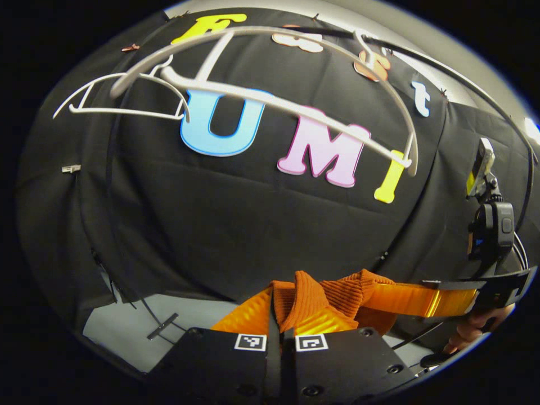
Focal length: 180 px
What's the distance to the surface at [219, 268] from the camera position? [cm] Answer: Around 80.4cm.
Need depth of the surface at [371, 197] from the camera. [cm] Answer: The camera is 73.2cm from the surface at [371, 197].
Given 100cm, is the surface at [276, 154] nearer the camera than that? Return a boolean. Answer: true
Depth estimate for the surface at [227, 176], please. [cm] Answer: Roughly 62.4cm.
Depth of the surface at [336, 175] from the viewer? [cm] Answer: Somewhere near 68.0cm.
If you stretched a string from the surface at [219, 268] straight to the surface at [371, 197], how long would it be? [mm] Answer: That's roughly 821mm.
